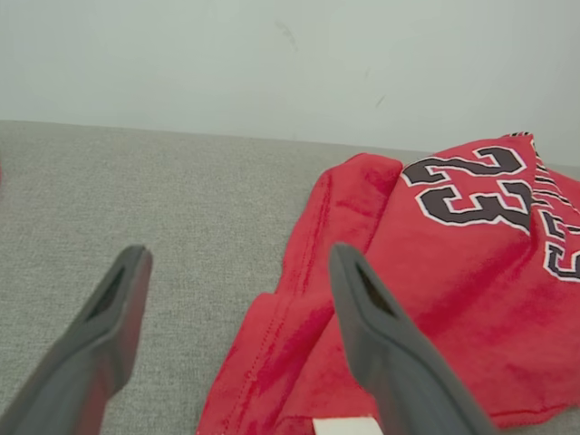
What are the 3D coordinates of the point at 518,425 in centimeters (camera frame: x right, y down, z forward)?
(9.8, 9.0, 21.3)

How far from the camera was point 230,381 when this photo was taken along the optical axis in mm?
192

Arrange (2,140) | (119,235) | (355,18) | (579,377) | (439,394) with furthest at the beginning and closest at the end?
(355,18)
(2,140)
(119,235)
(579,377)
(439,394)

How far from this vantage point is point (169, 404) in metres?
0.195

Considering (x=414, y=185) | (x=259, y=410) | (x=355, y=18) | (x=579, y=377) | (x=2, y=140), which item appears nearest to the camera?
(x=259, y=410)

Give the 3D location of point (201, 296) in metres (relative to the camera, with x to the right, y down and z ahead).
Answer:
(-0.048, 0.043, 0.244)

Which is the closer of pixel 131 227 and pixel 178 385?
pixel 178 385

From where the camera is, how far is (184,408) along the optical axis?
195mm

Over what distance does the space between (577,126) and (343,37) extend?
0.436 metres

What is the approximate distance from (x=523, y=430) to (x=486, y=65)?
23.60 inches

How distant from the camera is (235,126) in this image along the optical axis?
2.182 ft

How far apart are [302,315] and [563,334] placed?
0.445 ft

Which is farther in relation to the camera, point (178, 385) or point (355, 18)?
point (355, 18)

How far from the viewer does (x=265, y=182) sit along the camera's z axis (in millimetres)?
360

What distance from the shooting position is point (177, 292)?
0.796 ft

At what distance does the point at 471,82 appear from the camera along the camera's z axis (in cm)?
70.6

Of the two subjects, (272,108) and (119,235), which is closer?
(119,235)

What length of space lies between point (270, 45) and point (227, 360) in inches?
20.18

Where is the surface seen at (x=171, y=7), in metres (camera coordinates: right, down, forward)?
(-0.153, -0.274, 0.559)

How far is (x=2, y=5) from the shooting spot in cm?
51.8

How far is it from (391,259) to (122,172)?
0.211 metres

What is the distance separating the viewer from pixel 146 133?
16.95 inches

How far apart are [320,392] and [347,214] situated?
140 millimetres
